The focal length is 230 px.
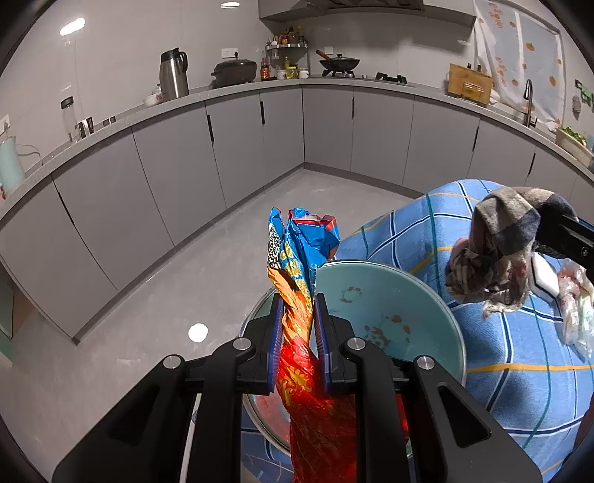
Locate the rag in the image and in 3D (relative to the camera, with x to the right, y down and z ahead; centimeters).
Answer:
(494, 249), at (10.0, 0.3, 8.5)

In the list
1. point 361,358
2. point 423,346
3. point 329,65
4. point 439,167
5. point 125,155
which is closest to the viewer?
point 361,358

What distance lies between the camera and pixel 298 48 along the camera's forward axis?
1.588 meters

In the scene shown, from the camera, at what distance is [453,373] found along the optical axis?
15.6 cm

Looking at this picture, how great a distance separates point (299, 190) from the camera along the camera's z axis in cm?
161.5

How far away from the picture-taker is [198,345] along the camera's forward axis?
0.780m

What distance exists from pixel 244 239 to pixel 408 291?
1.088 meters

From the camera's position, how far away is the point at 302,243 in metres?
0.128

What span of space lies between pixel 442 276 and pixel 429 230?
87 millimetres

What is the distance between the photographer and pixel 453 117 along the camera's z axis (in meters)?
0.969

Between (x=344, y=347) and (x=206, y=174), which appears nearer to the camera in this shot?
(x=344, y=347)

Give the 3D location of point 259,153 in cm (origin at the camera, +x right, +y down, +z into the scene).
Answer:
(-24.3, -57.6, 137.0)

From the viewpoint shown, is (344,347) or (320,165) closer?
(344,347)

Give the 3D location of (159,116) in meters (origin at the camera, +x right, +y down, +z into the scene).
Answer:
(-0.589, -0.542, 0.735)

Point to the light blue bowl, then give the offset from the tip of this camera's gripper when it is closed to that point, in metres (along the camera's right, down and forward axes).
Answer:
(386, 297), offset (0.113, 0.033, 0.140)

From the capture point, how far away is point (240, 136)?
1.181 meters

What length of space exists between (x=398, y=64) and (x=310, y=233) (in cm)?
204.9

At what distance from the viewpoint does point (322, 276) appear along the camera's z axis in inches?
10.57

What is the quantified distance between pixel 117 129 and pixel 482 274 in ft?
3.424
